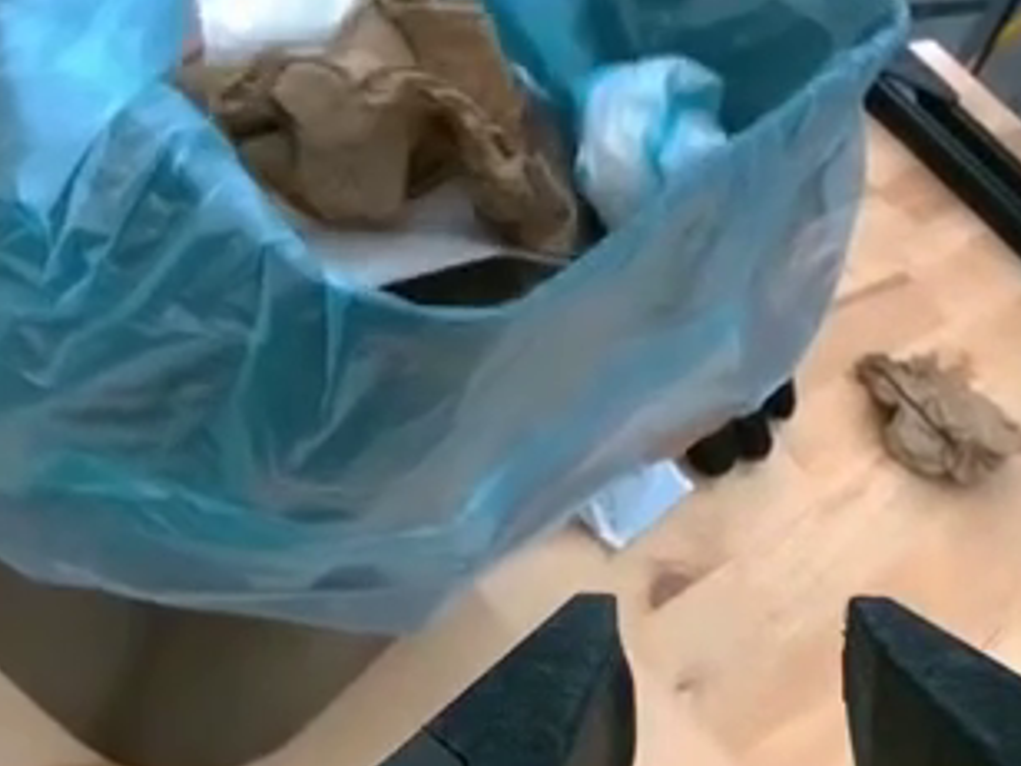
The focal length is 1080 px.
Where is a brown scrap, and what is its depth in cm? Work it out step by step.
Location: (953, 436)
Edges: (872, 352), (986, 472)
Size in the image = √((986 − 872)² + (472 − 352)²) = 166 px
Physical size ≈ 8.5 cm
Depth = focal length × physical size / size in the image = 1080 × 8.5 / 166 = 55.3 cm
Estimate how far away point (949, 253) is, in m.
0.688
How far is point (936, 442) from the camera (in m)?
0.538
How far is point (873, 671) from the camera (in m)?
0.094
